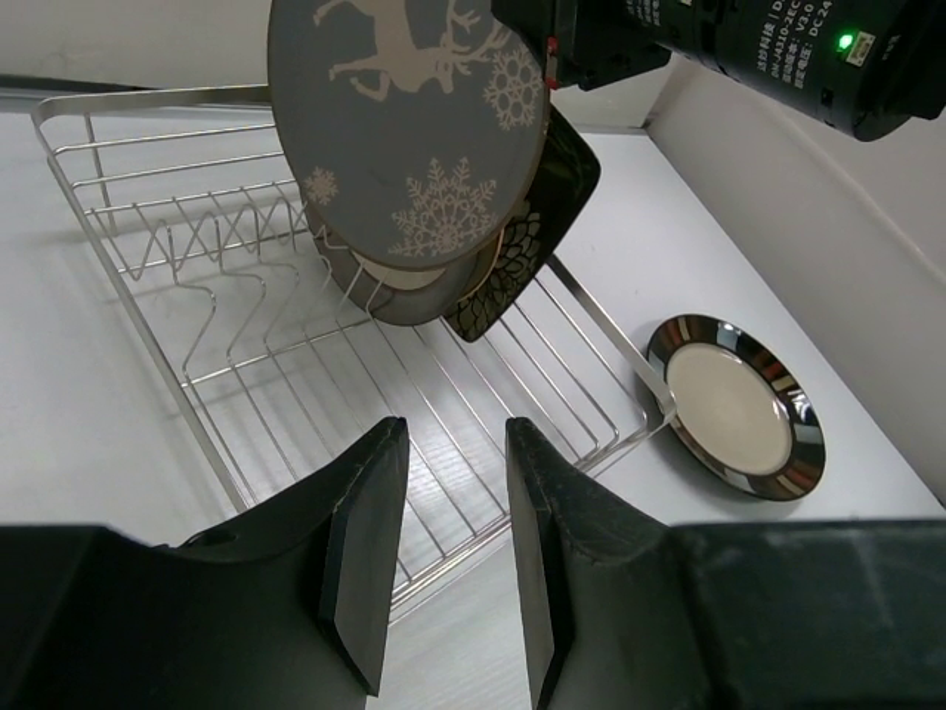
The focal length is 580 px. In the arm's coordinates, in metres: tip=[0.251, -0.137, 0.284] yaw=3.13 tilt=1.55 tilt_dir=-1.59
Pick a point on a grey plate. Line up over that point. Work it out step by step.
Grey plate: pixel (411, 104)
Where the gripper would land: (309, 645)
Gap right in the picture ≈ -0.013 m (as if seen from straight overhead; perspective puts the point's pixel right of the landing spot)
Gap up in the picture ≈ 0.251 m
Picture right, in the arm's axes = (cos(yaw), sin(yaw)) = (cos(3.13), sin(3.13)) = (-1.000, 0.012)
Picture up, in the arm's axes = (-sin(yaw), cos(yaw)) = (-0.012, -1.000)
Move = gap right × picture right + gap up × picture up = -0.013 × (-1.000, 0.012) + 0.251 × (-0.012, -1.000) = (0.010, -0.251) m
Target = tip + move = (0.251, -0.137) + (0.010, -0.251) = (0.261, -0.388) m
Length of the move = √(0.010² + (-0.251)²) = 0.251 m
Lined up before the move (within 0.02 m)? 0.251 ≥ 0.02, so no
